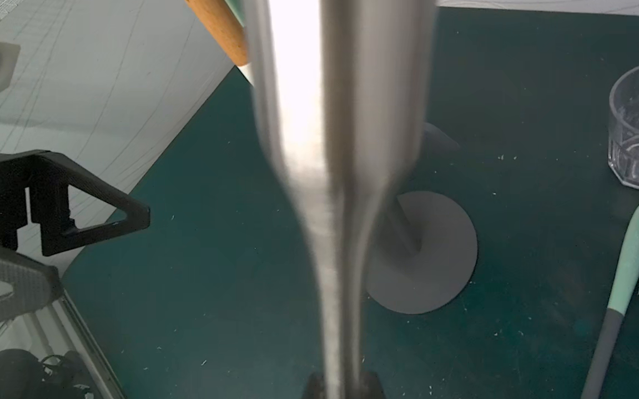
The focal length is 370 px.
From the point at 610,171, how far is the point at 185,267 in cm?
56.0

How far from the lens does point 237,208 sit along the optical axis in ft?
1.962

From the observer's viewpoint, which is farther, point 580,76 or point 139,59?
point 139,59

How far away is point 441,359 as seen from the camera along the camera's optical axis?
0.362 m

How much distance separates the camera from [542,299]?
34.7cm

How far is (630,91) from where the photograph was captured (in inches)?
12.81

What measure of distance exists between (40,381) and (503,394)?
50.0cm

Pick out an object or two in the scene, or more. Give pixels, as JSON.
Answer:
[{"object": "metal spatula", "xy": [333, 87]}]

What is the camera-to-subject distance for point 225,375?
46.0cm

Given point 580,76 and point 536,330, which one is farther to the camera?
point 580,76

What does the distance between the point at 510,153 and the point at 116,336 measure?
593mm

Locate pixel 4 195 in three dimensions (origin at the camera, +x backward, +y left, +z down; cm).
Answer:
(-23.1, 18.6, -0.3)

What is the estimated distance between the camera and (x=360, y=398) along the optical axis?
8.2 cm

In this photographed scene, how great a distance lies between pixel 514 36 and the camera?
525 mm

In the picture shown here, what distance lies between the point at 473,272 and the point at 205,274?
0.367m

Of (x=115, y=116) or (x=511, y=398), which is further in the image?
(x=115, y=116)

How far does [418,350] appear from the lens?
375mm

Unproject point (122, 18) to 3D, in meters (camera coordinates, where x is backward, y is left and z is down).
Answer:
(-0.676, 0.352, -0.305)
